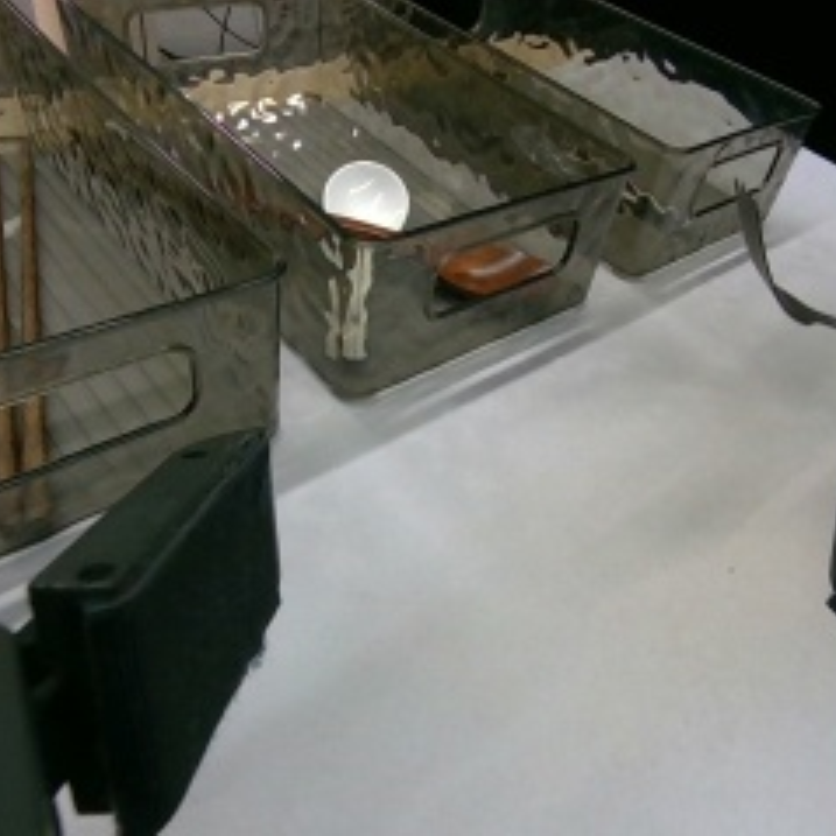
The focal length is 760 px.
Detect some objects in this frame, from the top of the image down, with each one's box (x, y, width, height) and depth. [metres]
- brown wooden chopstick: [21, 143, 28, 329]; 0.255 m
- white spoon: [322, 161, 87, 199]; 0.380 m

